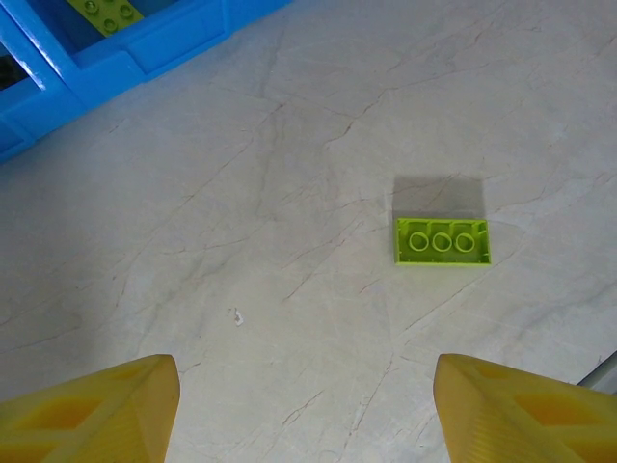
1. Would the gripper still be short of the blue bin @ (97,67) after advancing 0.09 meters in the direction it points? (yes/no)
Yes.
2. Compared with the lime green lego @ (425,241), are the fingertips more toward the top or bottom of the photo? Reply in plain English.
The fingertips are nearer the bottom of the photo than the lime green lego @ (425,241).
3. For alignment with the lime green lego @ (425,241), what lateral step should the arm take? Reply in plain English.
0.083 meters to the right.
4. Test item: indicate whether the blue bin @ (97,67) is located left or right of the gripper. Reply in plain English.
Left.
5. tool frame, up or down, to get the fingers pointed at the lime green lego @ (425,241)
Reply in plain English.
For pointing at the lime green lego @ (425,241), the required vertical shift in gripper coordinates is down.
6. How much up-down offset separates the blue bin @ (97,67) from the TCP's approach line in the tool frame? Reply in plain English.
Estimate: 0.063 meters up.
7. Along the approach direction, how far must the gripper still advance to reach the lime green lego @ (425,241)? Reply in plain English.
The lime green lego @ (425,241) is 0.161 meters ahead.
